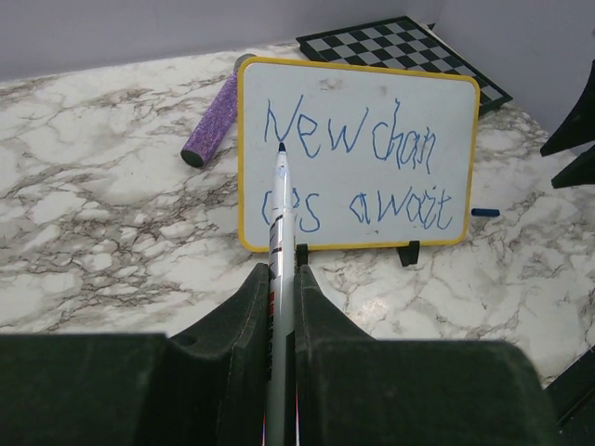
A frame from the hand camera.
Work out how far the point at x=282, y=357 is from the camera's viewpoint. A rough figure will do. approximately 11 centimetres
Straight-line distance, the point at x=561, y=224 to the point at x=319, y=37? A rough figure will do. approximately 54 centimetres
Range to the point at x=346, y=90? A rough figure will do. approximately 41 centimetres
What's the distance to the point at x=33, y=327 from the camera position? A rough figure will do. approximately 36 centimetres
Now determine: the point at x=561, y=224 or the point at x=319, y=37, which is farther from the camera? the point at x=319, y=37
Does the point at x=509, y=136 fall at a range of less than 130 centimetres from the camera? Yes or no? yes
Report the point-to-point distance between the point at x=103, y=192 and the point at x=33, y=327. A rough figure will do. approximately 17 centimetres
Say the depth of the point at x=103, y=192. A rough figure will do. approximately 45 centimetres
